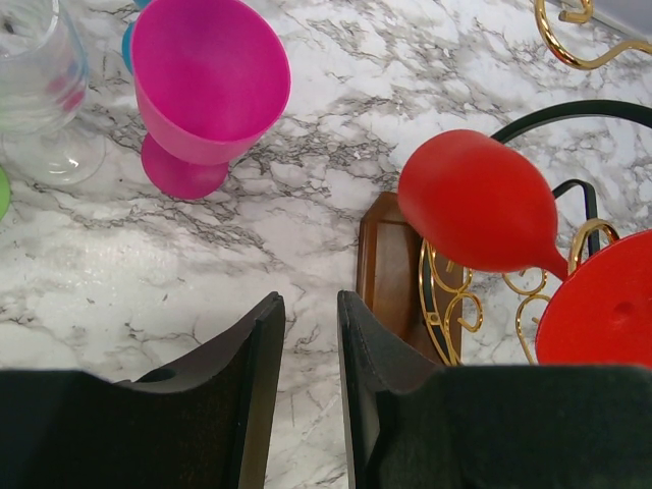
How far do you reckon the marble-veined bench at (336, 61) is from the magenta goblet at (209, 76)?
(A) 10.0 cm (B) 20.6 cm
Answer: B
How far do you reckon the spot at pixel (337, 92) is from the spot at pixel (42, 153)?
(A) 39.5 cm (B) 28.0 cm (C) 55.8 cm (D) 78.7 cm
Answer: B
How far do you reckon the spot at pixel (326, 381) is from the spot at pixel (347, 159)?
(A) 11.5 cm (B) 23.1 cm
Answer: B
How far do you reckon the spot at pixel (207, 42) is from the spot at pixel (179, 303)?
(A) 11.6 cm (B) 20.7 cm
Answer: B
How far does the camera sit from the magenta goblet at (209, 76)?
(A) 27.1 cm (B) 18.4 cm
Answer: A
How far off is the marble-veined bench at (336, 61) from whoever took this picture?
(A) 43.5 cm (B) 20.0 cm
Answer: A
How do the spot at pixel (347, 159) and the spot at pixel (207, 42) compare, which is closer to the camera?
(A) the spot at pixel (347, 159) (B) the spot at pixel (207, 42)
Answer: B
